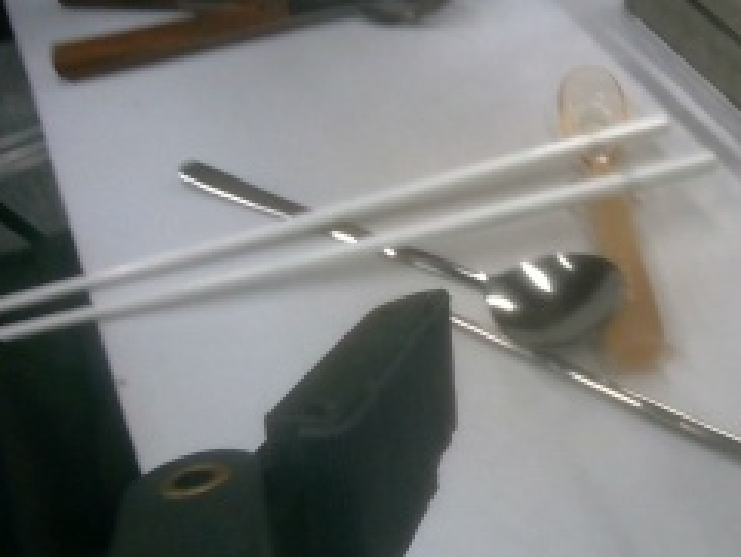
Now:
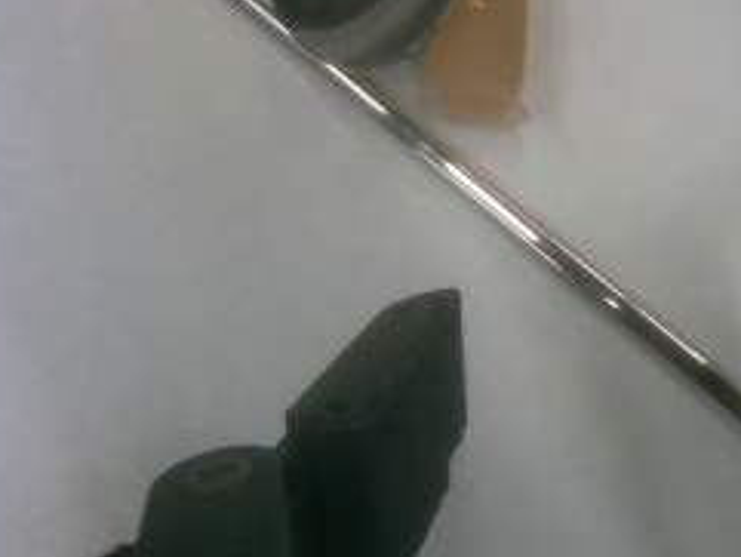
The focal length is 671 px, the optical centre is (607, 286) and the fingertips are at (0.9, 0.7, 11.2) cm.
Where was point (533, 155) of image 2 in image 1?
[676, 381]
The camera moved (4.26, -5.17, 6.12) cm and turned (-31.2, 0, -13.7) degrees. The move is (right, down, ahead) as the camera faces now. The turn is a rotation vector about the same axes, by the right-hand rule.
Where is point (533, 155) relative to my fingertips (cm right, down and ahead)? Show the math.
Same point in image 1: (676, 381)
Lens distortion: small
With the camera's turn undone = (676, 381) rotated by (31.2, 0, 13.7) degrees = (701, 19)
Disparity in x = 701 - 533 = 168 px
Pixels from centre = 701 - 607 = 94 px
Depth = (focal length × move right - pixels from centre × move ahead) / disparity = (671 × 4.26 - 94 × 6.12) / 168 = (2858.46 - 575.28) / 168 = 2283.18 / 168 = 13.6 cm
Right of the camera = (x - centre x) × depth / focal length = (533 - 607) × 13.6 / 671 = -1.5 cm
Down from the camera = (y - centre y) × depth / focal length = (155 - 286) × 13.6 / 671 = -2.7 cm
Offset = (right, down, depth) - fingertips = (-1.5, -2.7, 13.6) - (0.9, 0.7, 11.2) = (-2.4, -3.4, 2.4) cm
Between the fingers? no
